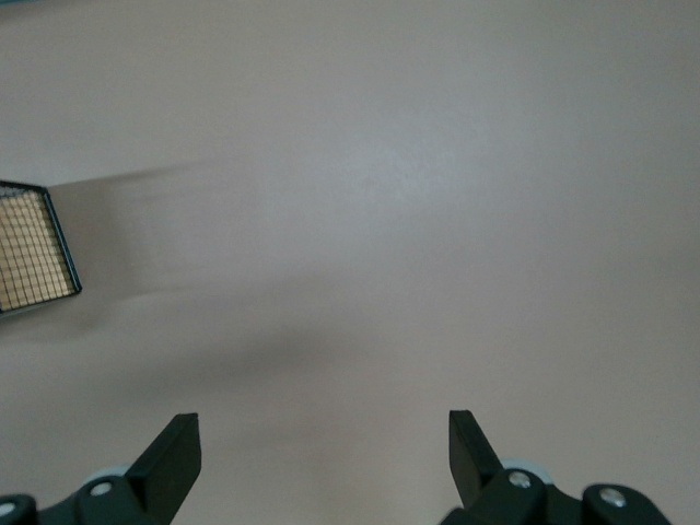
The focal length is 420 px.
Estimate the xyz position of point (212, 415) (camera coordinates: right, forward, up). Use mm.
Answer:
(-208, 626, -224)

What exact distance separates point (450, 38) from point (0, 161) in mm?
642

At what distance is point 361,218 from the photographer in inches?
23.68

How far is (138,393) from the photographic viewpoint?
62.0 cm

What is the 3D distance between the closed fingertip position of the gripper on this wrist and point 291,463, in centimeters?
53.8

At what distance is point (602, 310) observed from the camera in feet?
2.04

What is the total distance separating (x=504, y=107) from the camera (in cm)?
58.9

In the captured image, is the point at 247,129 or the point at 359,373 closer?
the point at 247,129

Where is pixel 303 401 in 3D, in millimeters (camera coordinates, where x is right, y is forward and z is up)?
(-73, 628, -205)

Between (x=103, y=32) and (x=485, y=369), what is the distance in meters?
0.71

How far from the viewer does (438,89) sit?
585 millimetres

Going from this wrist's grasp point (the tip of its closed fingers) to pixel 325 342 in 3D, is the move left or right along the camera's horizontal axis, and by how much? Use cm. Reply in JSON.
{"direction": "left", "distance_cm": 2.9}

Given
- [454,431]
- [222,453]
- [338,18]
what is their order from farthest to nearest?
[222,453]
[338,18]
[454,431]

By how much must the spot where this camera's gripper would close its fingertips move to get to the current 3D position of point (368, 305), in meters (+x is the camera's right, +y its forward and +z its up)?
(0.033, 0.451, 0.000)

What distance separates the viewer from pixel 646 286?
621 millimetres

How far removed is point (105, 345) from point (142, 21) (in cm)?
45.5

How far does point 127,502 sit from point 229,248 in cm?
52.3

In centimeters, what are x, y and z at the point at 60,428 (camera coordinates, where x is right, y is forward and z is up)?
(-43.4, 62.2, -24.4)

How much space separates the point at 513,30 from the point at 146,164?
21.33 inches

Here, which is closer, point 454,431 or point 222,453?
point 454,431

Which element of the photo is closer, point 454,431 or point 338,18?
point 454,431

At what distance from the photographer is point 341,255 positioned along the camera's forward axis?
60.6 centimetres

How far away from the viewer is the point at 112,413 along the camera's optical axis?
0.62 m

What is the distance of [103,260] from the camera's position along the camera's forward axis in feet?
1.96

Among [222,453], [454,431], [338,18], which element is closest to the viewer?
[454,431]

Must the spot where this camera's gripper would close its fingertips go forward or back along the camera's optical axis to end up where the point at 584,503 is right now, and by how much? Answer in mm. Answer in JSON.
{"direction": "back", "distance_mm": 66}
